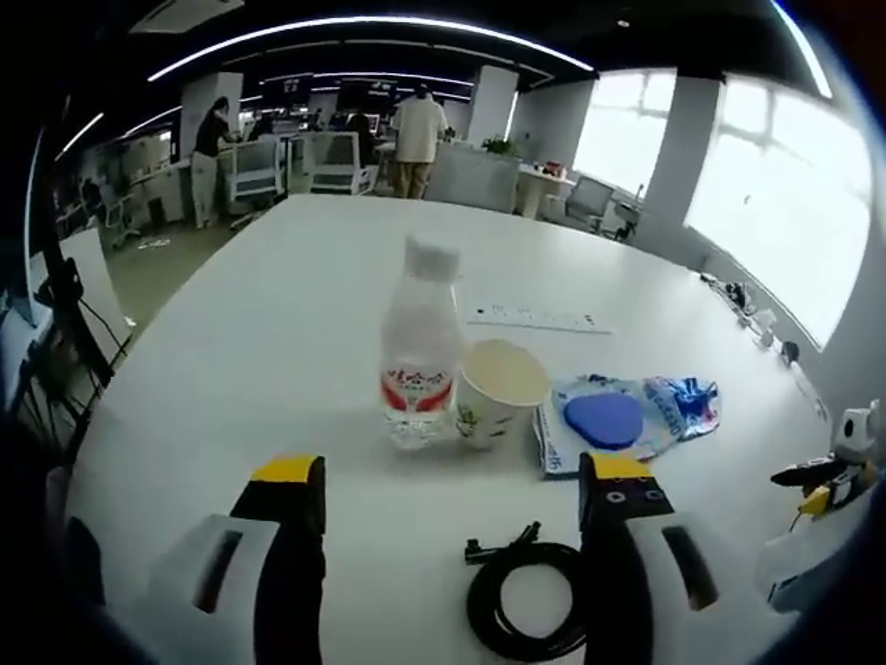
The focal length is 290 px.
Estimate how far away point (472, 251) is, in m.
0.591
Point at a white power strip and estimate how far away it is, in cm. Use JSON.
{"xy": [490, 315], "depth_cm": 41.7}
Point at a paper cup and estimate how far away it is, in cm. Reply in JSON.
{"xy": [503, 381], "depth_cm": 21.9}
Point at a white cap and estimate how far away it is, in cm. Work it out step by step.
Pixel: (432, 262)
Opposite edges: (406, 254), (457, 270)
Apparent span = √((457 - 406)² + (270 - 254)²) = 53 px
Physical span ≈ 2.8 cm
Distance from the camera = focal length · physical span / apparent span = 290 · 2.8 / 53 = 15.3 cm
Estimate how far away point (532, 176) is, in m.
2.991
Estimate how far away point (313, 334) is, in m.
0.320
